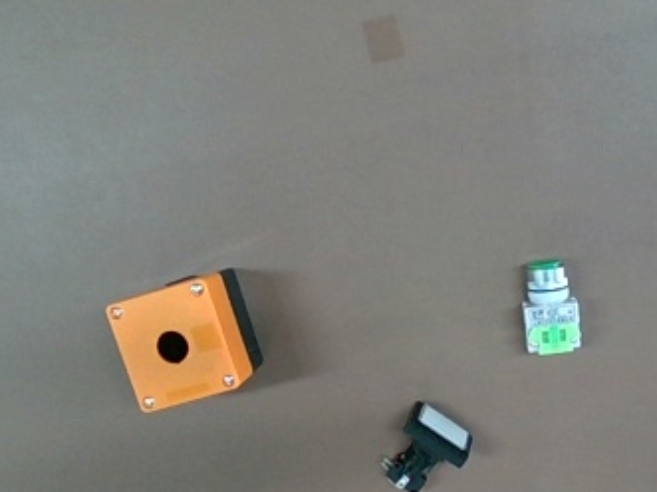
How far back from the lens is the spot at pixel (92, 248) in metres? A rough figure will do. 0.59
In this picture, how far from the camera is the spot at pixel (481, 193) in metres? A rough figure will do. 0.54
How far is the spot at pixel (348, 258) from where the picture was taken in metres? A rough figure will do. 0.56
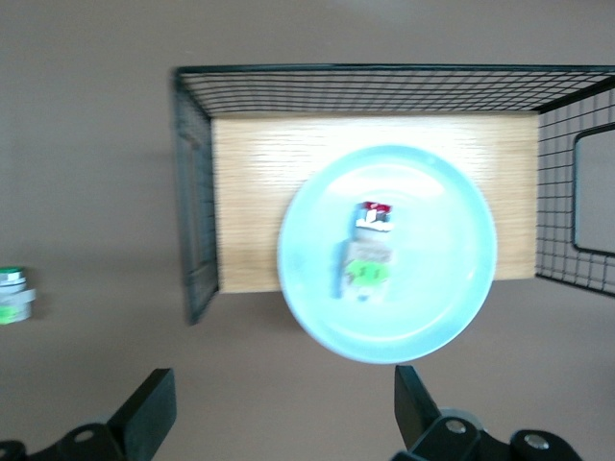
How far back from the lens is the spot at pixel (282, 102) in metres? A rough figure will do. 0.32
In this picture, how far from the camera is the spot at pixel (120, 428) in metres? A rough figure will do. 0.11
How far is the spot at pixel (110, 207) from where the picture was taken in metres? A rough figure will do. 0.46
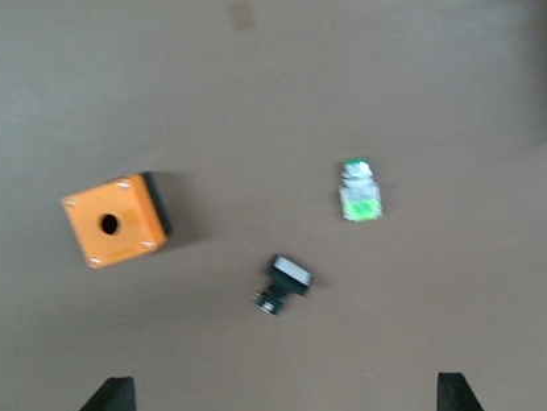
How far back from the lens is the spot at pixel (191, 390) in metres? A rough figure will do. 0.62
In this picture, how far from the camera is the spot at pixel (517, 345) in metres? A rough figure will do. 0.57
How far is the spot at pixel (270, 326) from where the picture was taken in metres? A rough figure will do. 0.60
